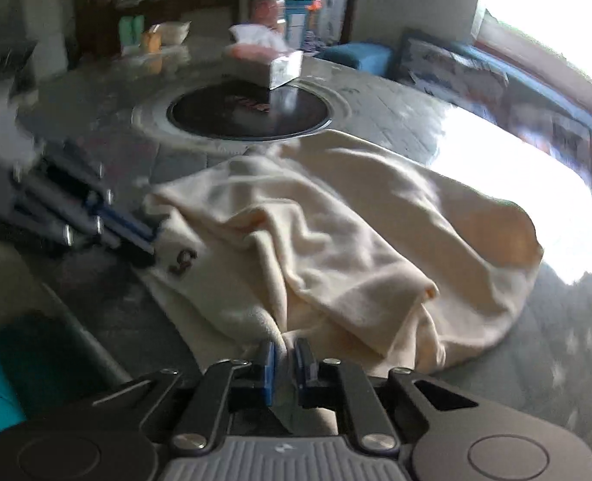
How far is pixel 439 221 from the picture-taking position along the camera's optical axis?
0.778 feet

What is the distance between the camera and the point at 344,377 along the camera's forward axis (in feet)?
0.28

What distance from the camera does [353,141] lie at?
0.30 m

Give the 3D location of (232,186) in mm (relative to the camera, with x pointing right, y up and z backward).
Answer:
(-47, 40, -230)

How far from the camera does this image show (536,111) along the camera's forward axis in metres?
1.30

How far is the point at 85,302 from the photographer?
7.20 inches

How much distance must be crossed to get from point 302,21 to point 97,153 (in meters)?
3.46

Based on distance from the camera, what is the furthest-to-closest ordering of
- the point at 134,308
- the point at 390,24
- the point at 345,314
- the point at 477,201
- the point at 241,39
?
the point at 390,24 > the point at 241,39 > the point at 477,201 > the point at 134,308 > the point at 345,314

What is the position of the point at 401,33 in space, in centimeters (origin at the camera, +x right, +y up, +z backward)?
(66.8, 132.7, -162.5)

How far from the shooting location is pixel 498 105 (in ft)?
4.66

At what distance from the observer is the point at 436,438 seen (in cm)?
4.9

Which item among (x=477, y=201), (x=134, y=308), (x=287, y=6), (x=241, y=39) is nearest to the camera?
(x=134, y=308)

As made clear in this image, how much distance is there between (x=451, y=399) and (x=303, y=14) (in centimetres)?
374.6

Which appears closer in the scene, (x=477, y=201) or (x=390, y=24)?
(x=477, y=201)

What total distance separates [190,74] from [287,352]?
0.56 metres

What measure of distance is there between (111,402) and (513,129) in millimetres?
1947

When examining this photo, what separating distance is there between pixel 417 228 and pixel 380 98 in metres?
0.37

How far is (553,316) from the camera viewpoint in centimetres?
22.1

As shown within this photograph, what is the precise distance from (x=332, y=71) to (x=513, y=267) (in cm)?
53.5

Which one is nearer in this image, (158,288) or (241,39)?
(158,288)

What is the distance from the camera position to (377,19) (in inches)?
64.94

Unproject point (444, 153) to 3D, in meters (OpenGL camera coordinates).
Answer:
(0.206, 0.126, -0.400)

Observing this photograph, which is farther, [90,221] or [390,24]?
[390,24]
